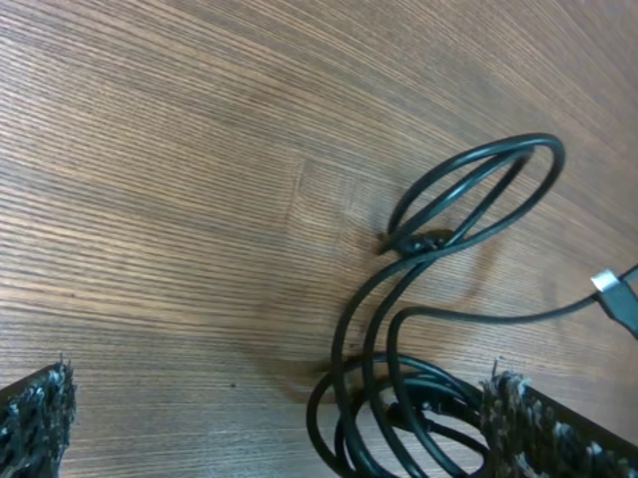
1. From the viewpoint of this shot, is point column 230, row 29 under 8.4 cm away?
Nope.
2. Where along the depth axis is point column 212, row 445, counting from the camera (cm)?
21.5
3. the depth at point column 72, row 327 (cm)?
17.2
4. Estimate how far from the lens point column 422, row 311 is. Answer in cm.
29.1
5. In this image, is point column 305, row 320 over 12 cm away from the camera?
Yep.
